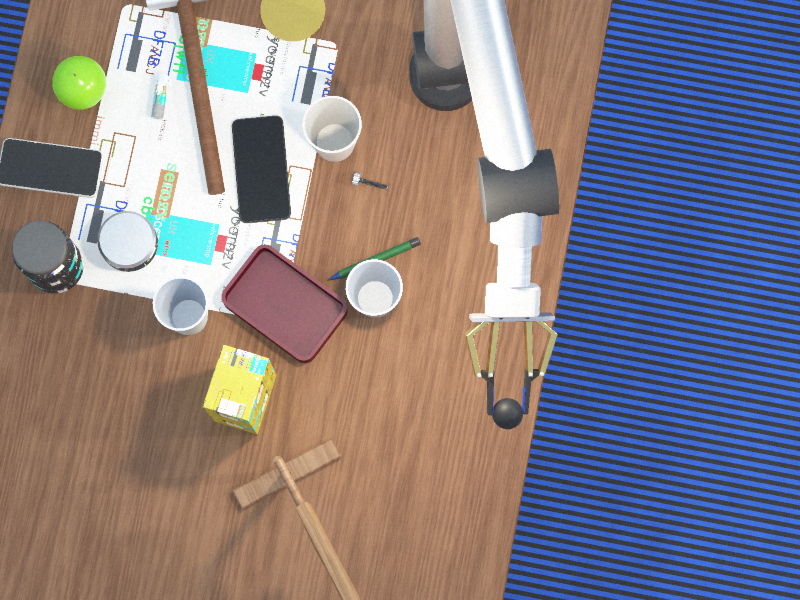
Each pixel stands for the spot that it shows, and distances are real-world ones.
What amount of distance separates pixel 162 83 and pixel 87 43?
0.446 ft

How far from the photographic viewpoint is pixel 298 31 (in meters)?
2.946

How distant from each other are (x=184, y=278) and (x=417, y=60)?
451 millimetres

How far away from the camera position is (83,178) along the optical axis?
2903mm

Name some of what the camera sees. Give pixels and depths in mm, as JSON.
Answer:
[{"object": "tray", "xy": [284, 303], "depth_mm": 2873}]

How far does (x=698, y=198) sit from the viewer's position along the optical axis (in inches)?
148.17

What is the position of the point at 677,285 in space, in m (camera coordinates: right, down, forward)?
(0.524, -0.027, 3.733)

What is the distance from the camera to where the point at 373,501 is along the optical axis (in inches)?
111.22

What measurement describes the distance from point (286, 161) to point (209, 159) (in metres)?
0.113

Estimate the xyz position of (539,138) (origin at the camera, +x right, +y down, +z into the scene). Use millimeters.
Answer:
(206, -239, 2920)

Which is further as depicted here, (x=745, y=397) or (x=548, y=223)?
(x=745, y=397)

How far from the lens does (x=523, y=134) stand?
2.396 metres

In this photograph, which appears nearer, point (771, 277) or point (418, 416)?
point (418, 416)

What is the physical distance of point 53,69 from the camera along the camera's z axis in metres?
2.943

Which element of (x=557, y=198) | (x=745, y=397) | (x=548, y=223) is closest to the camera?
(x=557, y=198)

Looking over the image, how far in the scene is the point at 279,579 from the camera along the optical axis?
9.206 ft

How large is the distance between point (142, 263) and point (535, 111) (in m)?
0.620

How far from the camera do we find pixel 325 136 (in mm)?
2917
